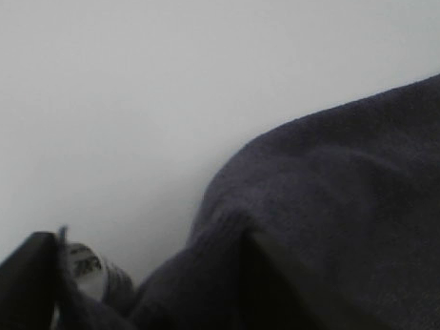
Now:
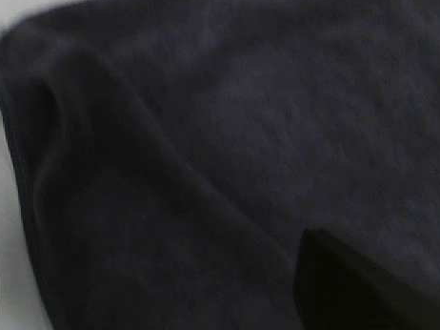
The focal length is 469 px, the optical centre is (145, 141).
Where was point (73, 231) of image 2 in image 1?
out of view
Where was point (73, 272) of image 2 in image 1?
out of view
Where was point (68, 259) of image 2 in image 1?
out of view
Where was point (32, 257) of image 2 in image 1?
out of view
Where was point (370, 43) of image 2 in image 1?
out of view
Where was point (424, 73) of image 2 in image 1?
out of view
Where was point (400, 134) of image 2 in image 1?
out of view
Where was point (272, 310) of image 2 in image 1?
out of view
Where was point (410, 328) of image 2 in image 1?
on the gripper
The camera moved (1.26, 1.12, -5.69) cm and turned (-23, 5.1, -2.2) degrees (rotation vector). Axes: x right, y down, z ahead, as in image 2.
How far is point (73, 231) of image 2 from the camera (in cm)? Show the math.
In image 1: out of view, so can't triangulate
Depth by eye ≈ 23.6 cm
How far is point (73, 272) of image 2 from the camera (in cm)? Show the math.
In image 1: out of view, so can't triangulate
Depth by eye ≈ 23.0 cm
